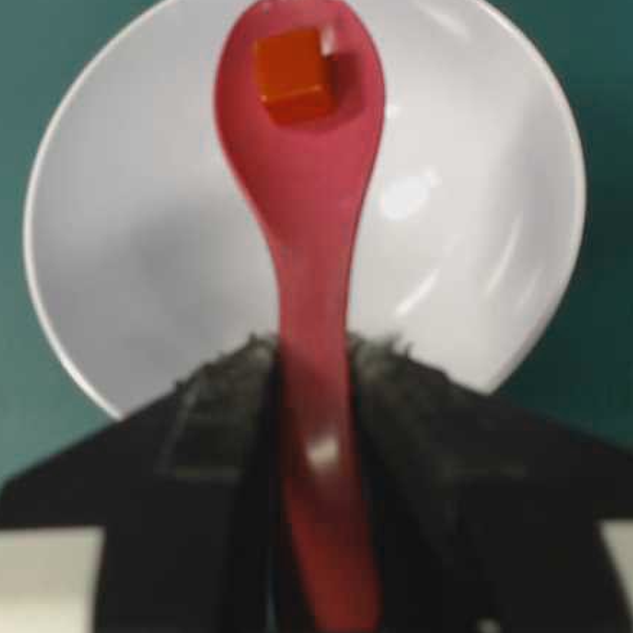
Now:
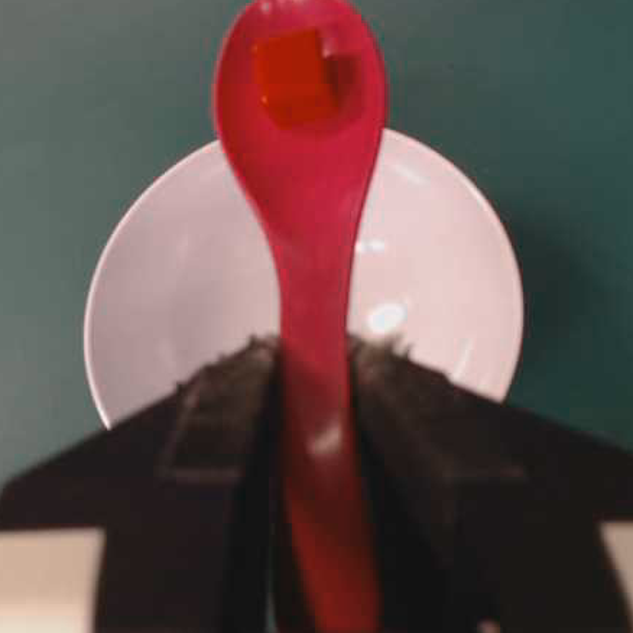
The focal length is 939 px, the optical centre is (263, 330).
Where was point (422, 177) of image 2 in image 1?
[443, 17]
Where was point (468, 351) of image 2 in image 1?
[512, 235]
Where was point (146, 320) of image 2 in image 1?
[105, 222]
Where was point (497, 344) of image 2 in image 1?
[552, 217]
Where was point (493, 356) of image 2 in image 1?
[546, 233]
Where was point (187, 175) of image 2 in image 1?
[145, 37]
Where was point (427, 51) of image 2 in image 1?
out of view
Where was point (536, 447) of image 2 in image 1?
on the gripper
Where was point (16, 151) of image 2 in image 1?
out of view
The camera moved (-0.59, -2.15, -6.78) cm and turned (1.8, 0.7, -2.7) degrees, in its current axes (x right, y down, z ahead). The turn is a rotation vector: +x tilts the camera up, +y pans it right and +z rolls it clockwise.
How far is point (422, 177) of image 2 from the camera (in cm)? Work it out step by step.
Match in image 1: (443, 17)
Lens distortion: small
Without the rotation = (443, 17) rotated by (-1.8, -0.7, 2.7) degrees = (443, 59)
Shift in y = 59 - 177 = -118 px
Pixels from centre = 59 - 330 = -271 px
Depth = (focal length × move down - pixels from centre × move ahead) / shift = (939 × (-2.15) - (-271) × (-6.78)) / (-118) = (-2018.85 - 1837.38) / (-118) = -3856.23 / (-118) = 32.7 cm
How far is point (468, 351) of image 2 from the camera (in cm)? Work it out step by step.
Match in image 1: (512, 235)
Lens distortion: small
Without the rotation = (512, 235) rotated by (-1.8, -0.7, 2.7) degrees = (503, 276)
Shift in y = 276 - 351 = -75 px
Pixels from centre = 276 - 330 = -54 px
Depth = (focal length × move down - pixels from centre × move ahead) / shift = (939 × (-2.15) - (-54) × (-6.78)) / (-75) = (-2018.85 - 366.12) / (-75) = -2384.97 / (-75) = 31.8 cm
